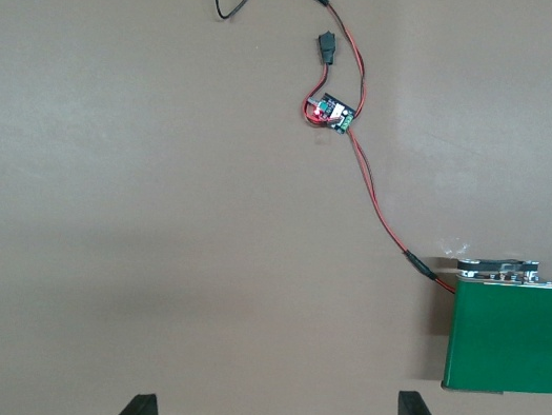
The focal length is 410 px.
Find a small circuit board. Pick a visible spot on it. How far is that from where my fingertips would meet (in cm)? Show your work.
Where the fingertips would meet: at (280, 402), depth ≈ 16.4 cm
Small circuit board: at (331, 111), depth ≈ 54.2 cm
Forward = object depth - fingertip depth = 54.2 - 16.4 = 37.8 cm
Right of the fingertips ≈ 4.4 cm
Down from the fingertips ≈ -24.4 cm
Distance = sqrt(forward^2 + right^2 + down^2) = sqrt(37.8^2 + 4.4^2 + (-24.4)^2) = 45.2 cm
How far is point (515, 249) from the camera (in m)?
0.59
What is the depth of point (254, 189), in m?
0.57
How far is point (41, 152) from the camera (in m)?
0.55
